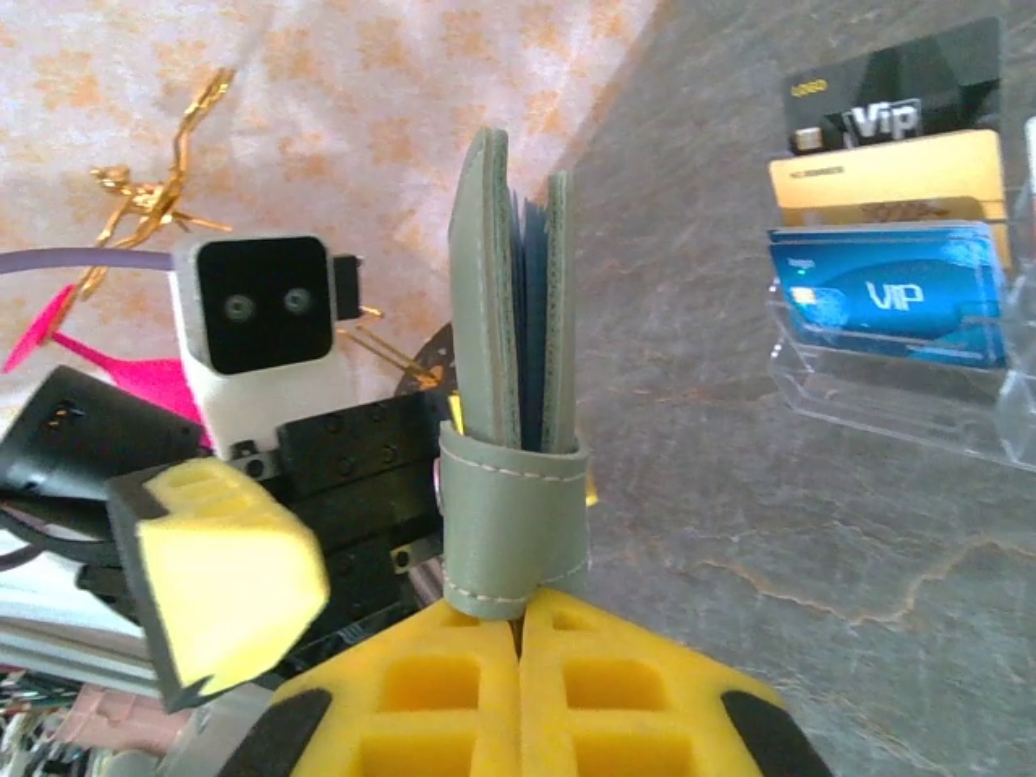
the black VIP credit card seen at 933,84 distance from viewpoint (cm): 22.5
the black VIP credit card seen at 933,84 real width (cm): 3.3
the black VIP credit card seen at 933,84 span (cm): 8.2
